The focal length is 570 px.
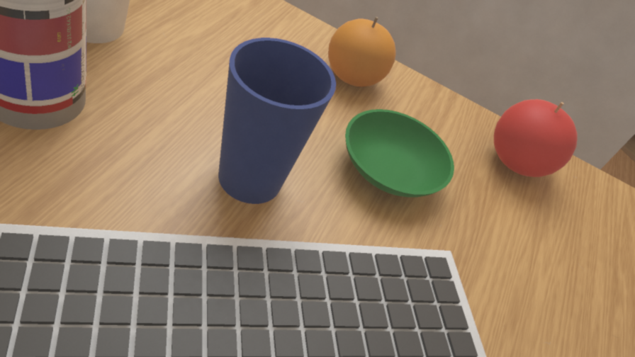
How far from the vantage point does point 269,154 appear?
0.363 m

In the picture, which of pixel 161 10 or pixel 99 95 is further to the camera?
pixel 161 10

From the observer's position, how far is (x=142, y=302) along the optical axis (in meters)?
0.317

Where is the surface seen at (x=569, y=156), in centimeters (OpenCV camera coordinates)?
(21.6, -1.9, 49.0)

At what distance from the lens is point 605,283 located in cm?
46.0

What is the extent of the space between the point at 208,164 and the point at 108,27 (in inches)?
5.93

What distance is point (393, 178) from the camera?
18.26 inches

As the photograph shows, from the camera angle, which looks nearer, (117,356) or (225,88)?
(117,356)

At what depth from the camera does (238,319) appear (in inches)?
13.01

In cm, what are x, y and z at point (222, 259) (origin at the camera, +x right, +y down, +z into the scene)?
(-5.8, 5.0, 35.0)

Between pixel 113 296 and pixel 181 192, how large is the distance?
3.97 inches

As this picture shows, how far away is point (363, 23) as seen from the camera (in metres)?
0.507

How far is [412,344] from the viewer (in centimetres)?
35.0

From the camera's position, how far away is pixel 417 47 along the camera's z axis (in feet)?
2.968

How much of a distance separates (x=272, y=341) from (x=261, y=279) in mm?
39

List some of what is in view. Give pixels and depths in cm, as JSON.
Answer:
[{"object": "bowl", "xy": [398, 153], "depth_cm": 48.6}, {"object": "cup", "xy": [266, 124], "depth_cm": 34.1}]

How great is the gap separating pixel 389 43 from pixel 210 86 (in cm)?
16.2
